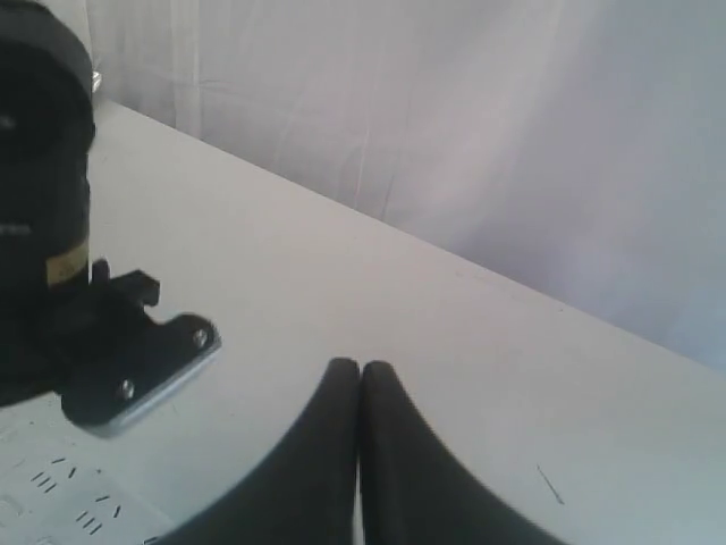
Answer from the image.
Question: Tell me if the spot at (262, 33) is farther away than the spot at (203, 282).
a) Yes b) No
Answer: a

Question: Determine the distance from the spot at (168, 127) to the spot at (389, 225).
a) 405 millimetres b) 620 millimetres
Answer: a

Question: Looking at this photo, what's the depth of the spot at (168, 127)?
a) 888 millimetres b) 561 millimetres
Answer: a

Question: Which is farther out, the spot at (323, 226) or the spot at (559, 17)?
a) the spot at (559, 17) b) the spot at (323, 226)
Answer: b

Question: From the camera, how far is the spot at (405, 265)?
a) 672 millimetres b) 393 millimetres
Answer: a

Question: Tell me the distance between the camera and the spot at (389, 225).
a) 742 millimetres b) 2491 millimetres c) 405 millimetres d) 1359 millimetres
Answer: a

